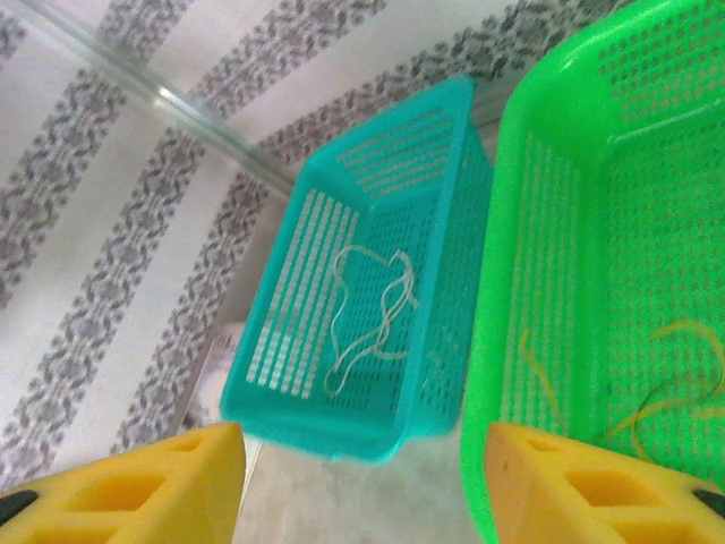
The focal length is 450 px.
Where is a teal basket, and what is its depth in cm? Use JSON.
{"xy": [401, 184], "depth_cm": 55.2}
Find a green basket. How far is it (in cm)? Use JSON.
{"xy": [605, 249], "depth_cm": 34.8}
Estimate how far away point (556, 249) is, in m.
0.334
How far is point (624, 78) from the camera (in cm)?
34.7
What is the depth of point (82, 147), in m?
0.630
